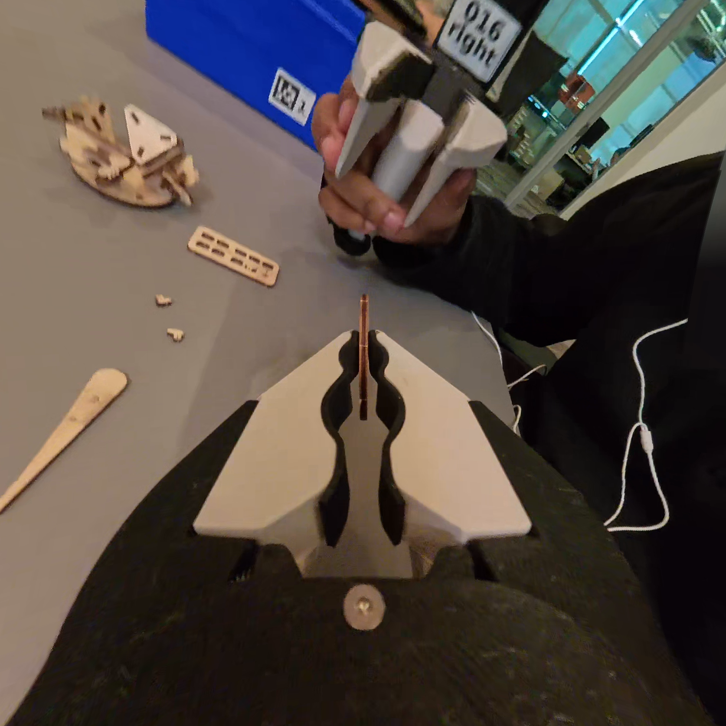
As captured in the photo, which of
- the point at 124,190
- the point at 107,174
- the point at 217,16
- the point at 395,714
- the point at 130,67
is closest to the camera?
the point at 395,714

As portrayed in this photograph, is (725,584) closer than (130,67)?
Yes

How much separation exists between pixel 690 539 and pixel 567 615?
0.24m

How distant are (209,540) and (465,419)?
62 mm

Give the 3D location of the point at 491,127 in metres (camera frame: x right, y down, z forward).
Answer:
(0.053, -0.097, 0.144)

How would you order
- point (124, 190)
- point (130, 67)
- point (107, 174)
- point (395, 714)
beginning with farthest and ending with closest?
point (130, 67)
point (124, 190)
point (107, 174)
point (395, 714)

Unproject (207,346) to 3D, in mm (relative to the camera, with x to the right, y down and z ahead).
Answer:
(-80, -8, 183)

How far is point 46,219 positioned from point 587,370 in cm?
37.6

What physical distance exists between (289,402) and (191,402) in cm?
8.9

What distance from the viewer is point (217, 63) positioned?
341mm

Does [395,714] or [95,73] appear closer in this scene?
[395,714]

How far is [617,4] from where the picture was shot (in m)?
3.97

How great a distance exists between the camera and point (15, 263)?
0.512 ft

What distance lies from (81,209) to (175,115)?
15.2 cm

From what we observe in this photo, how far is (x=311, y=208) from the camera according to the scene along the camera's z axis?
0.32m

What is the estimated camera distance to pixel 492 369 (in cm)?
33.1

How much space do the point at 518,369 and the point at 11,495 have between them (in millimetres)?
420

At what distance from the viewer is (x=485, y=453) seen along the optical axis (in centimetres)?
7.9

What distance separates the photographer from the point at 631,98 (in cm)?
360.6

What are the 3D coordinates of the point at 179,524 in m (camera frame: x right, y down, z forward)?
(-0.034, 0.030, 0.065)

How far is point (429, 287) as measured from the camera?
0.34 m

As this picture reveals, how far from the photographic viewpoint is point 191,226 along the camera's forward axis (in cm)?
22.5

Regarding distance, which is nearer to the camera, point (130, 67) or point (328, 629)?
point (328, 629)
